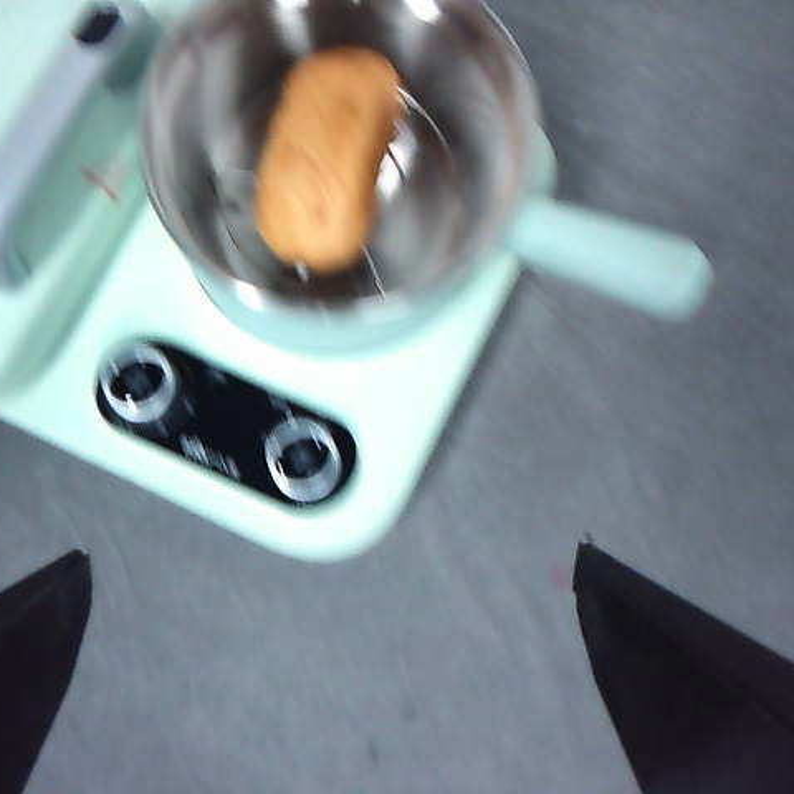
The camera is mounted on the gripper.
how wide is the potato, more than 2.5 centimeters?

Yes.

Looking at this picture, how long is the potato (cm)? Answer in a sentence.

Based on the photo, the length of the potato is estimated at 9.0 centimeters.

